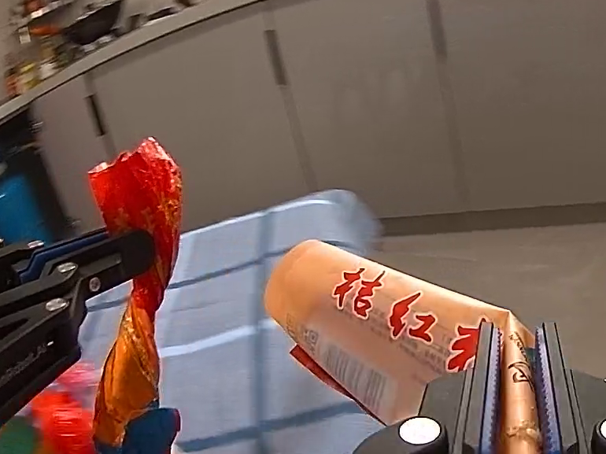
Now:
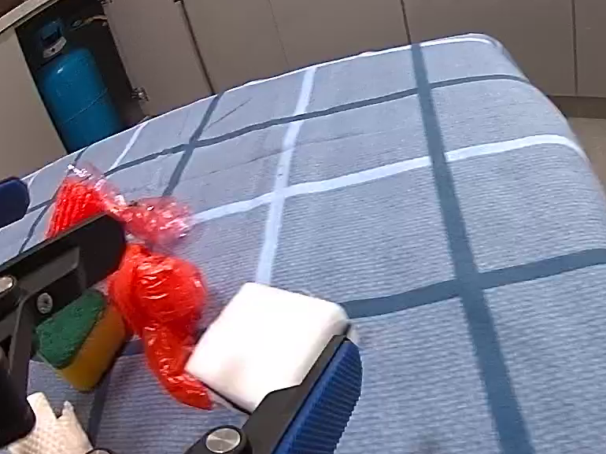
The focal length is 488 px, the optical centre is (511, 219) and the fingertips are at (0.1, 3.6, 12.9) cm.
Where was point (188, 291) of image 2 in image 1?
[89, 432]
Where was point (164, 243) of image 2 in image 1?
[80, 391]
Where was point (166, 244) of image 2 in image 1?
[81, 392]
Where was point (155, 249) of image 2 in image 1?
[73, 397]
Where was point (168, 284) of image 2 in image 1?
[75, 427]
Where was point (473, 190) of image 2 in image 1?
[276, 354]
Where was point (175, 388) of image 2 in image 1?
out of view
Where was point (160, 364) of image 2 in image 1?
out of view
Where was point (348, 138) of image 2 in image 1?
[204, 307]
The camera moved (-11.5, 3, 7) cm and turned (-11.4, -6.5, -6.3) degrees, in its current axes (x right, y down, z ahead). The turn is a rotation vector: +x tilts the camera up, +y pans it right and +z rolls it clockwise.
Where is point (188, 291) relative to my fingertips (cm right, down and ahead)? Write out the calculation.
In image 1: (89, 432)
Lens distortion: too large to triangulate
Estimated depth ≈ 18.3 cm
Right of the camera ≈ -14.6 cm
Down from the camera ≈ 3.2 cm
Offset = (right, down, depth) - fingertips = (-14.6, 3.2, 18.3) - (0.1, 3.6, 12.9) = (-14.7, -0.4, 5.4) cm
Is that point where the fingertips would close? no
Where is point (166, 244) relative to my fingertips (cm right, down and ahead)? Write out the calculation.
In image 1: (81, 392)
Lens distortion: too large to triangulate
Estimated depth ≈ 24.9 cm
Right of the camera ≈ -21.6 cm
Down from the camera ≈ 1.5 cm
Offset = (right, down, depth) - fingertips = (-21.6, 1.5, 24.9) - (0.1, 3.6, 12.9) = (-21.7, -2.1, 12.0) cm
Is that point where the fingertips would close? no
